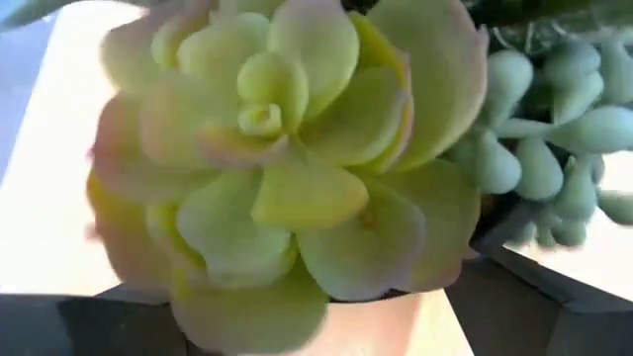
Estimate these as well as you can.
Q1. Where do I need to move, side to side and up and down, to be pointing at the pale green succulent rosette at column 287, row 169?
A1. Move 0.016 m left and 0.036 m up.

